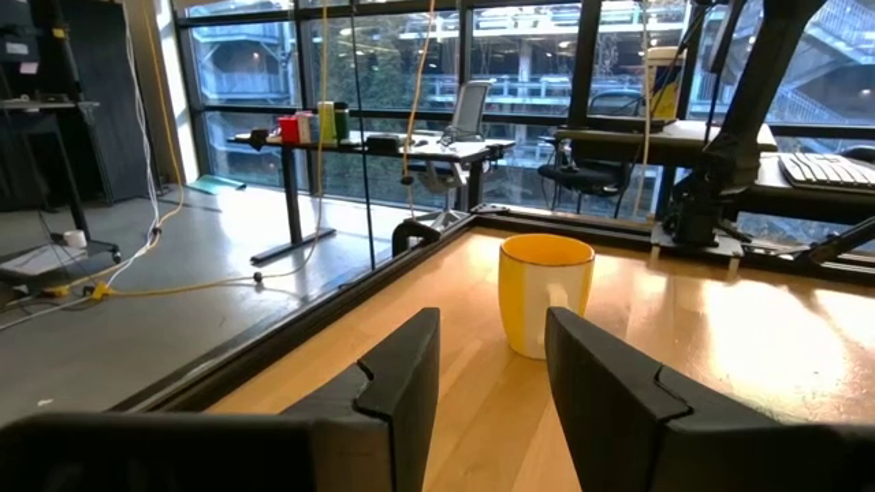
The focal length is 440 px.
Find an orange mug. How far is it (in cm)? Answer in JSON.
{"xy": [546, 293], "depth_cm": 37.9}
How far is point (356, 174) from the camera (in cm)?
369.5
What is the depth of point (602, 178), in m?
2.581
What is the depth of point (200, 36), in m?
4.014
